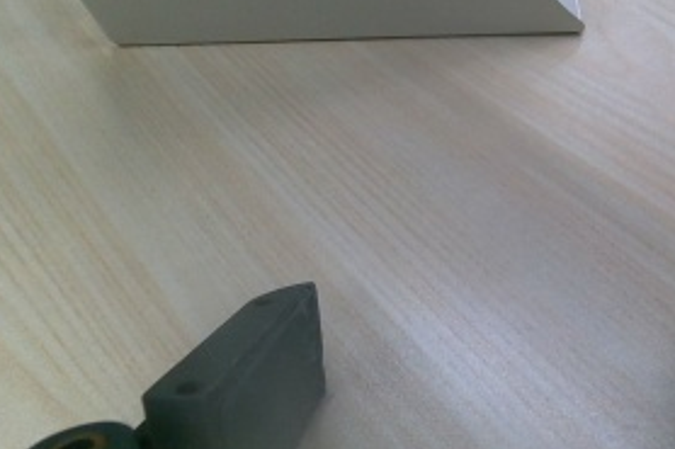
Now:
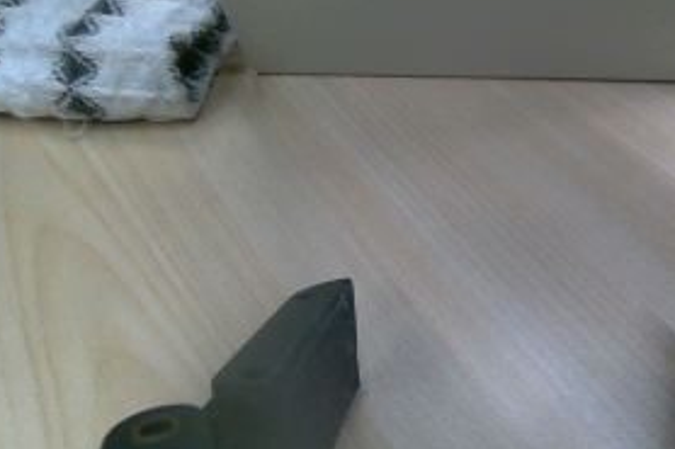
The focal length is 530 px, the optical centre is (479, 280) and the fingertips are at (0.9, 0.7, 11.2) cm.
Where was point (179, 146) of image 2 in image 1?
[31, 118]
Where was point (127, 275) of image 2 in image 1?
out of view
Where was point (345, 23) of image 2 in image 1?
out of view
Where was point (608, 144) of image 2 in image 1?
[463, 95]
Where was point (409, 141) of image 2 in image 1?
[268, 104]
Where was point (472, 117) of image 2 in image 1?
[332, 77]
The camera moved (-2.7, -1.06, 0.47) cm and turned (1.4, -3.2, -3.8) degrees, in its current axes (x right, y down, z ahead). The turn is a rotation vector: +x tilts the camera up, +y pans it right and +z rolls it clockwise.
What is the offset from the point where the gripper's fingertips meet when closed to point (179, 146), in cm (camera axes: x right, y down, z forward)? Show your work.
Same point in image 1: (31, 118)
Lens distortion: small
Without the rotation = (31, 118) rotated by (-1.4, 3.2, 3.8) degrees = (93, 112)
Shift in x = 93 − 179 = -86 px
Pixels from centre = 93 − 479 = -386 px
Depth = (focal length × move right − pixels from centre × move ahead) / shift = (530 × (-2.7) − (-386) × 0.47) / (-86) = (-1431 − (-181.42)) / (-86) = -1249.58 / (-86) = 14.5 cm
Right of the camera = (x − centre x) × depth / focal length = (179 − 479) × 14.5 / 530 = -8.2 cm
Down from the camera = (y − centre y) × depth / focal length = (146 − 280) × 14.5 / 530 = -3.7 cm
From the fingertips = (right, down, depth) − fingertips = (-8.2, -3.7, 14.5) − (0.9, 0.7, 11.2) = (-9.1, -4.4, 3.3) cm
If I closed now, would that point be between the fingertips? no
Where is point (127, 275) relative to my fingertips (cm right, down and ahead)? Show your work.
Same point in image 1: out of view, so can't triangulate
Depth ≈ 12.1 cm
Right of the camera = (x − centre x) × depth / focal length = (127 − 479) × 12.1 / 530 = -8.0 cm
Down from the camera = (y − centre y) × depth / focal length = (275 − 280) × 12.1 / 530 = -0.1 cm
From the fingertips = (right, down, depth) − fingertips = (-8.0, -0.1, 12.1) − (0.9, 0.7, 11.2) = (-8.9, -0.8, 0.9) cm
If I closed now, would that point be between the fingertips? no
